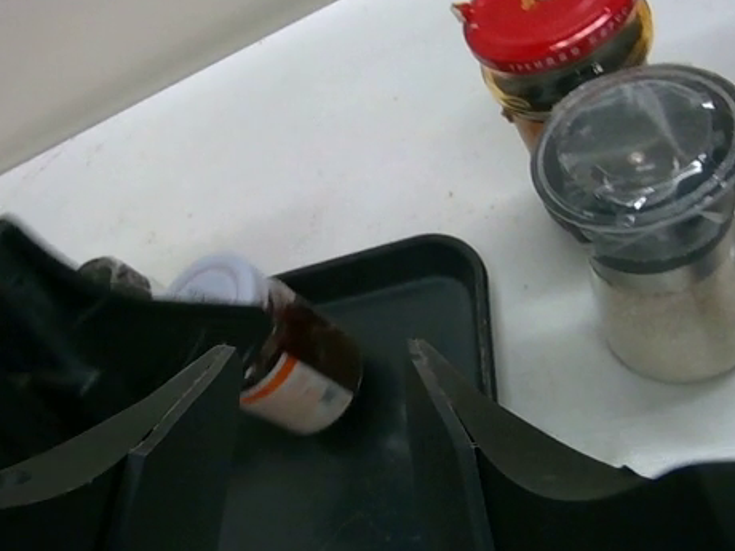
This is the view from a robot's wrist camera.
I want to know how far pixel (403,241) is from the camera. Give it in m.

About 0.360 meters from the camera.

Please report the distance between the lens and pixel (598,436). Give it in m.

Depth: 0.281 meters.

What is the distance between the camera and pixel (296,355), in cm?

I'd say 28.8 centimeters.

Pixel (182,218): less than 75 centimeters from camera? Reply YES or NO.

YES.

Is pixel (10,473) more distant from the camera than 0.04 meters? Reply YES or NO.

YES.

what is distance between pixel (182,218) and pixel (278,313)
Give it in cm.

Around 27.5 centimeters.

